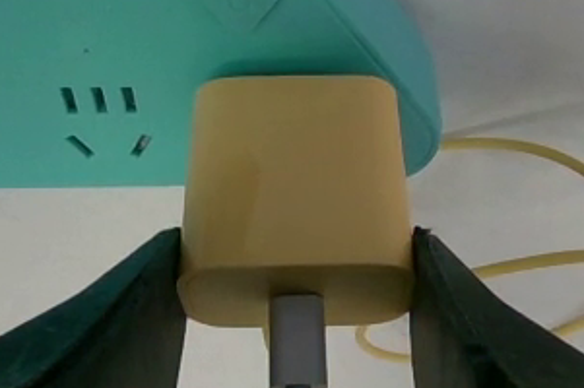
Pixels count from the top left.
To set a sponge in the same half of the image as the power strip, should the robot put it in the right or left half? left
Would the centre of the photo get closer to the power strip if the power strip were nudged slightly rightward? yes
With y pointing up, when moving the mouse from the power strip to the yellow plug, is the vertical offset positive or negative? negative
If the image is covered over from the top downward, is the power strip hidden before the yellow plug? yes
